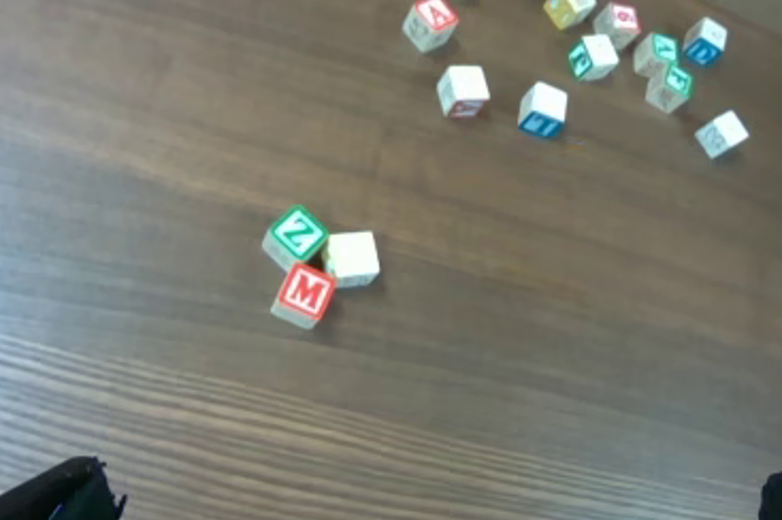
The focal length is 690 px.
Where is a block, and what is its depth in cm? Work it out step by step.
Location: (310, 286)
Endpoints: (291, 322), (316, 272)
Apparent size = √((316 - 291)² + (322 - 272)²) = 56 px
Actual size ≈ 3.5 cm
Depth = focal length · actual size / apparent size = 690 · 3.5 / 56 = 43.1 cm
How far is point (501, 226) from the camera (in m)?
0.546
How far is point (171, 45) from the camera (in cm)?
49.5
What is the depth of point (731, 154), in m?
0.675
